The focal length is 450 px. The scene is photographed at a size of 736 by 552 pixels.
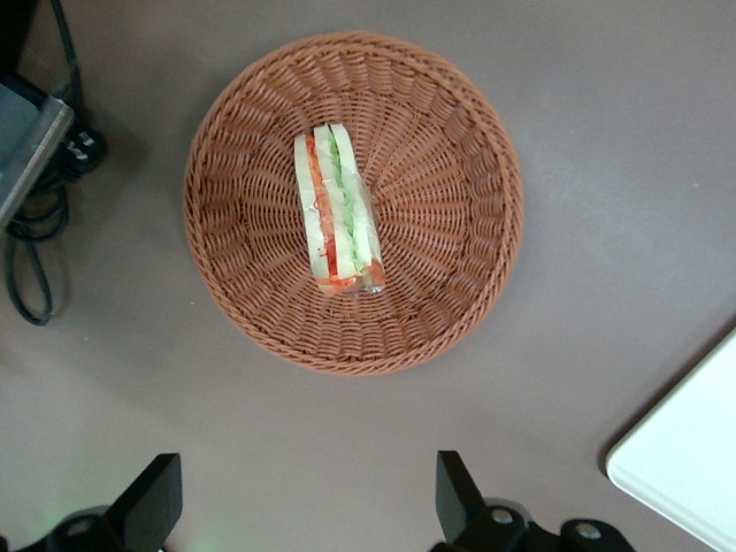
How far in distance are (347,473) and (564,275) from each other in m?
0.330

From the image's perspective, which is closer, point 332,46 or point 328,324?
point 332,46

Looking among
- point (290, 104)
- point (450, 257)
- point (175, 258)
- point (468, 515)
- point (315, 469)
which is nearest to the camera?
point (468, 515)

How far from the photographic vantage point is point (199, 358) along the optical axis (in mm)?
496

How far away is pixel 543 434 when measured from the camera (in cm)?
49.1

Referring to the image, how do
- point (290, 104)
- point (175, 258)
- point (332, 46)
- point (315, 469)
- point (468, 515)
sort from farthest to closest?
1. point (315, 469)
2. point (175, 258)
3. point (290, 104)
4. point (332, 46)
5. point (468, 515)

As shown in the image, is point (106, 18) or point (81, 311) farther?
point (81, 311)

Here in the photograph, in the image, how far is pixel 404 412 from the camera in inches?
19.55

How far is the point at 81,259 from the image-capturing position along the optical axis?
0.473 m

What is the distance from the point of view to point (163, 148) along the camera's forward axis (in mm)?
432

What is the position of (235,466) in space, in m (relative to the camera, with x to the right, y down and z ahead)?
(-0.164, 0.222, 0.535)

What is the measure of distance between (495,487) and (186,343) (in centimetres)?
38.8

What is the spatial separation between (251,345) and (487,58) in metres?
0.367

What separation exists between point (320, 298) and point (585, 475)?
361 mm

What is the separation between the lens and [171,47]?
40.6cm

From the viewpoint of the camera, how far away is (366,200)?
1.165 feet

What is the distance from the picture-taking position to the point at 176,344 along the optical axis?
49.4 cm

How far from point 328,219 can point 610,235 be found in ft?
0.902

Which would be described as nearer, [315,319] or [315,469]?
[315,319]

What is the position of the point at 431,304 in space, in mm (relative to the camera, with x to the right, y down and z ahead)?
(59, 22, 437)

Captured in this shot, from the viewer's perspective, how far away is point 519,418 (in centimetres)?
48.7

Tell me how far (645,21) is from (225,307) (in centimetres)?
44.1

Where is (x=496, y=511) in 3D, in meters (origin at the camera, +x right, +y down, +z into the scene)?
(0.030, 0.056, 0.108)
